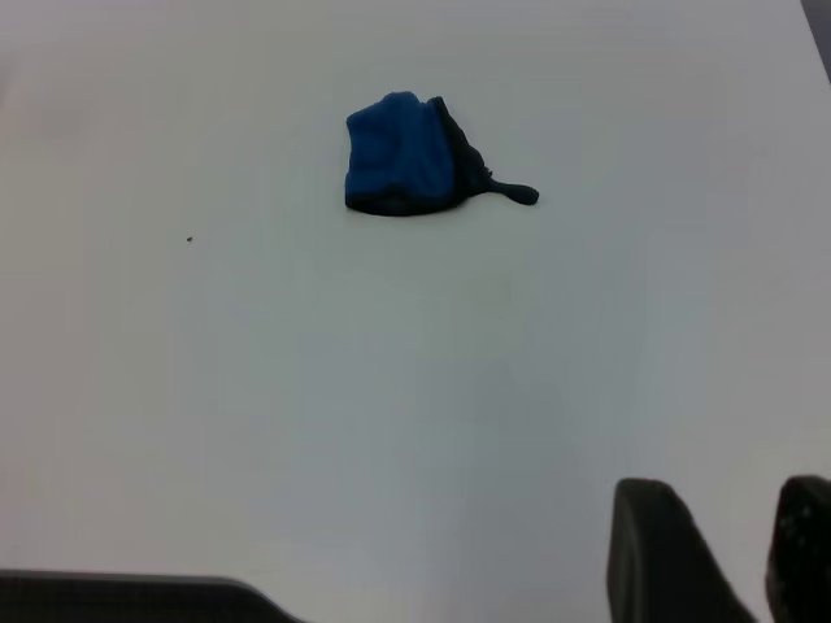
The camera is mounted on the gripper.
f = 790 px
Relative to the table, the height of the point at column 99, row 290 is 0.000 metres.
